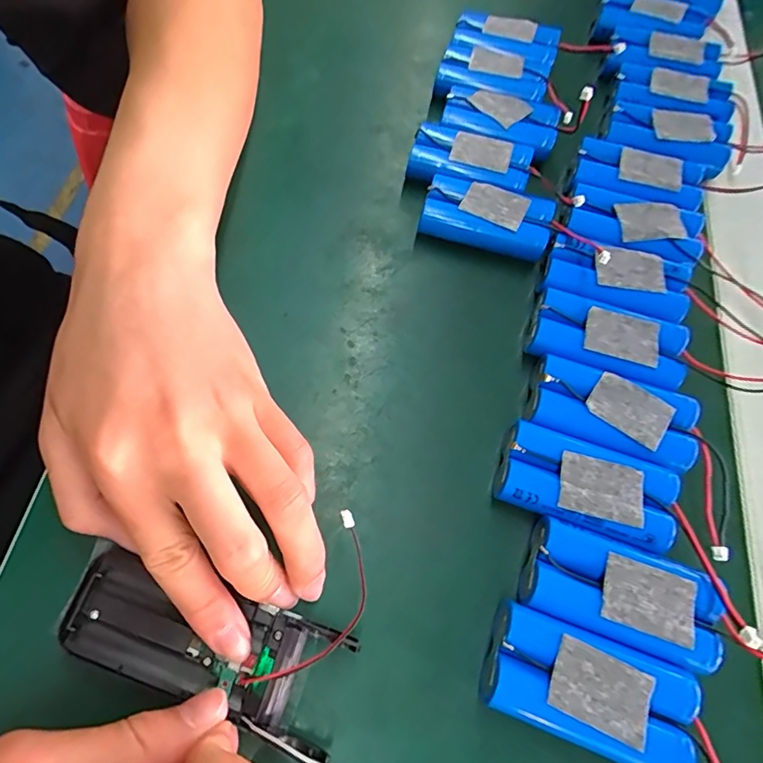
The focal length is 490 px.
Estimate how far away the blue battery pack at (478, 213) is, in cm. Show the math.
Edges: (424, 201), (550, 234)
Real span: about 6.9 cm
Span in the image = sqrt((550 - 424)^2 + (234 - 201)^2) = 130 px
Depth = focal length * real span / span in the image = 490 * 6.9 / 130 = 26.0 cm
